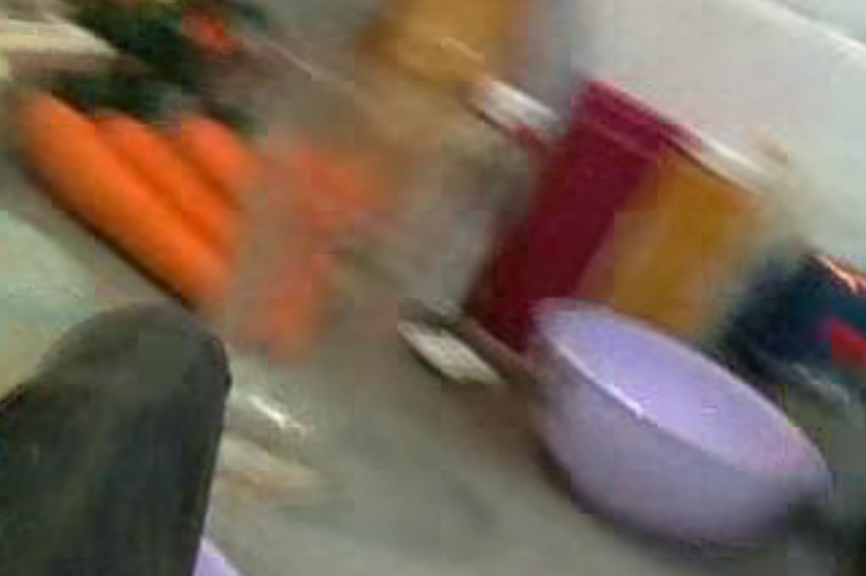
1. Ignore everything else; how wide is the lilac bowl near x=672, y=447?
120 mm
